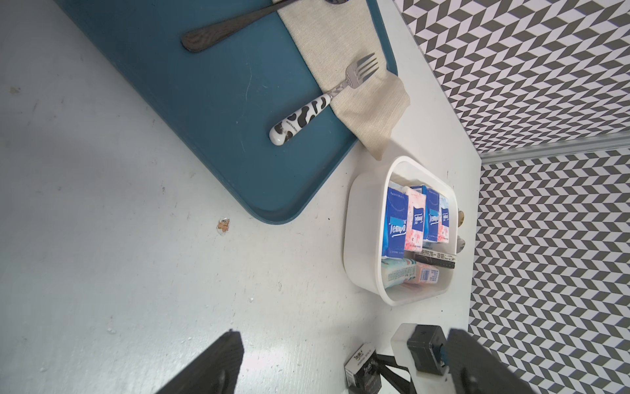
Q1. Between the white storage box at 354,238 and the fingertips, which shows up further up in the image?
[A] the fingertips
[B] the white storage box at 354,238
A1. [B]

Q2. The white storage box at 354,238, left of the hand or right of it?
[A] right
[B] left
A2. [A]

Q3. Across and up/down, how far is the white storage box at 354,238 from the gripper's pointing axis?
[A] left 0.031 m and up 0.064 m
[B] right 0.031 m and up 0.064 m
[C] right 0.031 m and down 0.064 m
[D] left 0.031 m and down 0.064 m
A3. [C]

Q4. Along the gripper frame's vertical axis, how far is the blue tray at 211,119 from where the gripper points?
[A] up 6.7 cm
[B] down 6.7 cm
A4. [A]

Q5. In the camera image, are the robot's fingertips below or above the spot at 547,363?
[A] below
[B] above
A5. [B]

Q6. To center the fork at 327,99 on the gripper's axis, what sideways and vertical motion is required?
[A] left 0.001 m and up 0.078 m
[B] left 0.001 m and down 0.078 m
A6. [A]

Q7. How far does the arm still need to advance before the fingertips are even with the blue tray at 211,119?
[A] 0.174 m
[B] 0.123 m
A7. [B]

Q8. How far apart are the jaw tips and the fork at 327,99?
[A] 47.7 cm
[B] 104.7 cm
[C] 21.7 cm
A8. [C]

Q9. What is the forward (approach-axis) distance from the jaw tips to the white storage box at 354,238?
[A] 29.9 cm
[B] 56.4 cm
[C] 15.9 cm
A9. [C]

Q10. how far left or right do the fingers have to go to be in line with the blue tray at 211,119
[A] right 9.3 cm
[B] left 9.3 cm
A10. [B]

